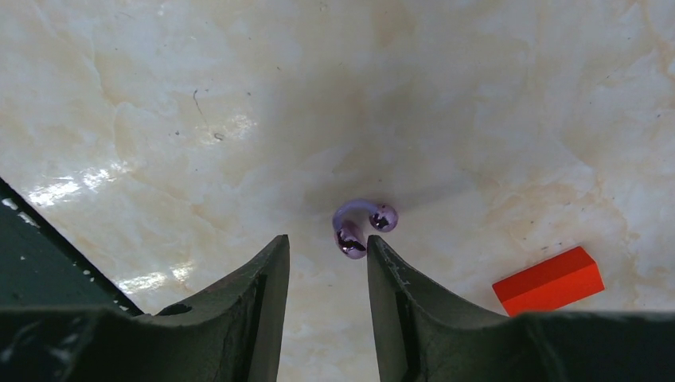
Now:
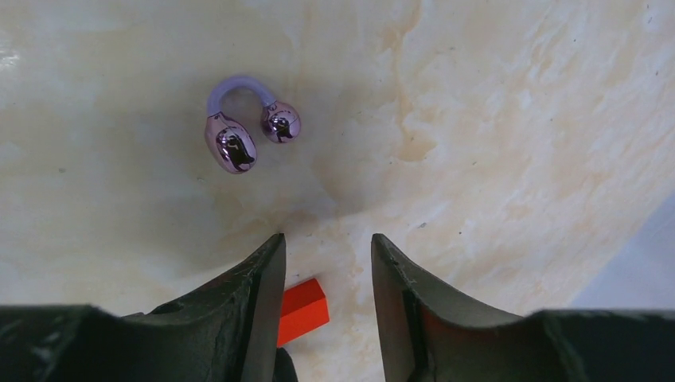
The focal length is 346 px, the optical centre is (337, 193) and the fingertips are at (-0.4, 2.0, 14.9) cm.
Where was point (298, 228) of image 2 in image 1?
[555, 198]
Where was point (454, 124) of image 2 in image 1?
out of view
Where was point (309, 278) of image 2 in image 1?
[573, 246]
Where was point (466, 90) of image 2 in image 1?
out of view
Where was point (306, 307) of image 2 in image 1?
[571, 275]
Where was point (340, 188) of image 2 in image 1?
[596, 154]
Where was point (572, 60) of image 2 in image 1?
out of view
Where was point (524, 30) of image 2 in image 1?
out of view
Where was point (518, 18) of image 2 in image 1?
out of view
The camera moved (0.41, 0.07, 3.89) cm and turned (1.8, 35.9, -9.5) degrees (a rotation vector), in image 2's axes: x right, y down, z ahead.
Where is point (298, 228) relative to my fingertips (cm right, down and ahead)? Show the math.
In image 1: (555, 198)
Lens distortion: small, but there's too little parallax to triangulate reliably
Depth ~ 15.2 cm
Right of the camera = (x - centre x) * depth / focal length = (298 - 337) * 15.2 / 346 = -1.7 cm
Down from the camera = (y - centre y) * depth / focal length = (228 - 193) * 15.2 / 346 = 1.5 cm
Offset = (right, down, depth) - fingertips = (-1.7, 1.5, 15.2) - (-0.4, 2.0, 14.9) = (-1.3, -0.5, 0.3) cm
Between the fingers? maybe
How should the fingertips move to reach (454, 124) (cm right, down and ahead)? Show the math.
In image 1: out of view, so can't triangulate
Depth ~ 15.7 cm
Right of the camera = (x - centre x) * depth / focal length = (454 - 337) * 15.7 / 346 = 5.3 cm
Down from the camera = (y - centre y) * depth / focal length = (124 - 193) * 15.7 / 346 = -3.1 cm
Offset = (right, down, depth) - fingertips = (5.3, -3.1, 15.7) - (-0.4, 2.0, 14.9) = (5.7, -5.1, 0.8) cm
Between the fingers? no
